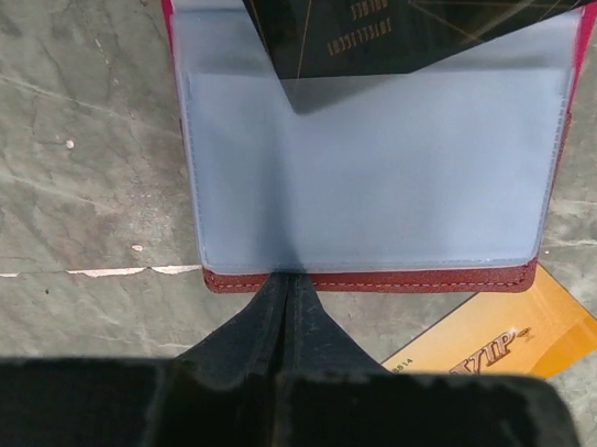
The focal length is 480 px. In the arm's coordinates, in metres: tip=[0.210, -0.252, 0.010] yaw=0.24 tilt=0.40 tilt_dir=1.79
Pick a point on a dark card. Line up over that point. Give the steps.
Dark card: at (355, 15)
Spot straight below the gripper: (292, 271)
Error right in the image ~ 0.015 m
Error up in the image ~ 0.078 m
Image right, in the arm's axes = (cos(yaw), sin(yaw)) = (cos(0.24), sin(0.24)) = (0.971, 0.238)
Image up, in the arm's axes = (-sin(yaw), cos(yaw)) = (-0.238, 0.971)
Move = error right * image right + error up * image up = 0.015 * (0.971, 0.238) + 0.078 * (-0.238, 0.971) = (-0.004, 0.079) m
Goal = tip + move = (0.210, -0.252) + (-0.004, 0.079) = (0.206, -0.173) m
Distance to move = sqrt((-0.004)**2 + 0.079**2) = 0.079 m
Lined up already (within 0.02 m)? 0.079 >= 0.02, so no
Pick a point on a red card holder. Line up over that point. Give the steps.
Red card holder: at (492, 279)
Spot straight below the gripper: (292, 271)
Error right in the image ~ 0.060 m
Error up in the image ~ 0.005 m
Image right, in the arm's axes = (cos(yaw), sin(yaw)) = (cos(0.24), sin(0.24)) = (0.971, 0.238)
Image up, in the arm's axes = (-sin(yaw), cos(yaw)) = (-0.238, 0.971)
Move = error right * image right + error up * image up = 0.060 * (0.971, 0.238) + 0.005 * (-0.238, 0.971) = (0.057, 0.019) m
Goal = tip + move = (0.210, -0.252) + (0.057, 0.019) = (0.267, -0.233) m
Distance to move = sqrt(0.057**2 + 0.019**2) = 0.060 m
Lined up already (within 0.02 m)? 0.060 >= 0.02, so no
